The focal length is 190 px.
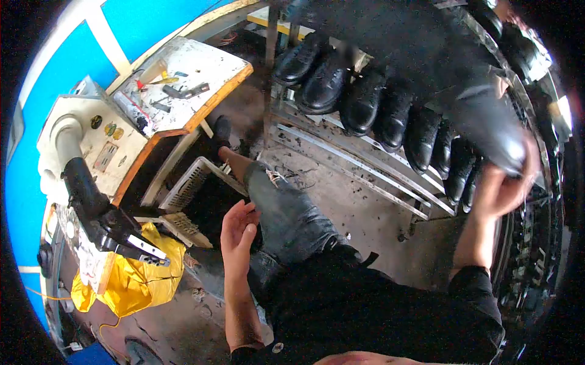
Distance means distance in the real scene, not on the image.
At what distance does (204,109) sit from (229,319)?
55.3 centimetres

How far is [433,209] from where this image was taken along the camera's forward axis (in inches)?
38.31

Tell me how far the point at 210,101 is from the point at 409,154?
60.6cm

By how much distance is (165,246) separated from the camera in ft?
2.970

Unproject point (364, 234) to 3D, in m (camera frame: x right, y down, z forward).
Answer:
(0.497, 0.352, 1.201)

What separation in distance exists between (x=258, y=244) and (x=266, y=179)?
23.5 centimetres

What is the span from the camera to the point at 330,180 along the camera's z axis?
4.132 feet

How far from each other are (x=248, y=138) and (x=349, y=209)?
0.842m

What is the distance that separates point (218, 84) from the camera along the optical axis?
0.458 m

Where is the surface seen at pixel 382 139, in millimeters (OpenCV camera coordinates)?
(253, -126, 475)

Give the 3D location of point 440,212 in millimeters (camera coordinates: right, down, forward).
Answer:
(989, 192, 945)

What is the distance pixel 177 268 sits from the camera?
0.932 m

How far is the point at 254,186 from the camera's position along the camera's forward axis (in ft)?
2.170

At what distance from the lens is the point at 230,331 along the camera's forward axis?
329mm

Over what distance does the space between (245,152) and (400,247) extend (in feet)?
4.322

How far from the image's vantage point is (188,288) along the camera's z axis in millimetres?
958

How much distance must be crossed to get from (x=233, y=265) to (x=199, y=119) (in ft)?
1.281

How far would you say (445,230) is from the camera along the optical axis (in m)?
0.922
